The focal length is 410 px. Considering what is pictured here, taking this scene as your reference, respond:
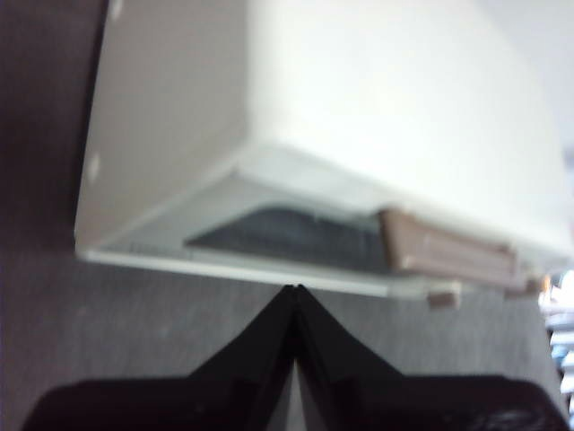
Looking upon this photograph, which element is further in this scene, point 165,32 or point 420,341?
point 420,341

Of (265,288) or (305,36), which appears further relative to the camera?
(265,288)

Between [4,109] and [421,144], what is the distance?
25.6 cm

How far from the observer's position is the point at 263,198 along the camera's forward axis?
6.53 inches

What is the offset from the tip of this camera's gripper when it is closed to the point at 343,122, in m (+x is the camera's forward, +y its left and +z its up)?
(0.020, -0.017, 0.063)

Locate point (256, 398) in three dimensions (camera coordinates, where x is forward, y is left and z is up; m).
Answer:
(0.072, 0.006, -0.032)

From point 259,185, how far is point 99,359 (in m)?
0.181

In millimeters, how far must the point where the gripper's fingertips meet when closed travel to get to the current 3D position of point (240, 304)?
225

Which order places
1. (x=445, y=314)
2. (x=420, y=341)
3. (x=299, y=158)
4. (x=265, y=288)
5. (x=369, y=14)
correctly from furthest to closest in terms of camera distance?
(x=445, y=314) > (x=420, y=341) > (x=265, y=288) > (x=369, y=14) > (x=299, y=158)

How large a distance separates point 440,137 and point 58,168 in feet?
0.786

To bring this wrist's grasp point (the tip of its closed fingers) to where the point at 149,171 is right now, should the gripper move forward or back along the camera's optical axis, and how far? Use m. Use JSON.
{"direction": "forward", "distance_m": 0.048}

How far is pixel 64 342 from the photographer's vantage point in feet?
0.805

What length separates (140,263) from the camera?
265 mm

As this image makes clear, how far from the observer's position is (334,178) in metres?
0.148

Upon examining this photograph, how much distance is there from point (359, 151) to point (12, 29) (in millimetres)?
276

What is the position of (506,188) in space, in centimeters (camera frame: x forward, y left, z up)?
(23.8, -12.4, 1.6)

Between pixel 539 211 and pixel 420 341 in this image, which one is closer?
pixel 539 211

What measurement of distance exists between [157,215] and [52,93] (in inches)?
7.09

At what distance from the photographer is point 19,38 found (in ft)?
0.920

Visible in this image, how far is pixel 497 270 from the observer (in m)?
0.232

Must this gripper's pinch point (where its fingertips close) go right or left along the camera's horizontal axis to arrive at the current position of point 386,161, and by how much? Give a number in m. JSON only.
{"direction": "right", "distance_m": 0.034}

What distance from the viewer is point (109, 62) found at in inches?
10.02

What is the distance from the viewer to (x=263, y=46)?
0.423ft

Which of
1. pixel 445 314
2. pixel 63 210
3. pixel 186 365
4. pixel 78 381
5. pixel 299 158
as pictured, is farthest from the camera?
pixel 445 314

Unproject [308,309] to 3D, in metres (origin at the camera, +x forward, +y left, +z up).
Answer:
(0.110, -0.004, -0.025)

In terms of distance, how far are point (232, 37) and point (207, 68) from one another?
0.016 meters

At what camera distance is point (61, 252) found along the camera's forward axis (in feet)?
0.849
